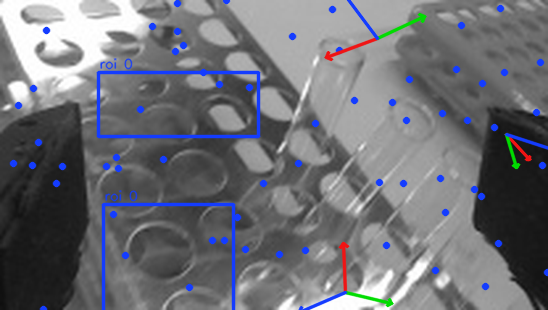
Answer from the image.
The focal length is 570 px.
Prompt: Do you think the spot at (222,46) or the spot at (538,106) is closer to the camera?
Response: The spot at (222,46)

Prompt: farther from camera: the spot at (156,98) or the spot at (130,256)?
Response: The spot at (156,98)

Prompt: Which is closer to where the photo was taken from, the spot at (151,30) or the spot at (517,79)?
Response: The spot at (151,30)

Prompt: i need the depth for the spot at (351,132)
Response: 0.346 m

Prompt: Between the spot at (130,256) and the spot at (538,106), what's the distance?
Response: 0.265 m

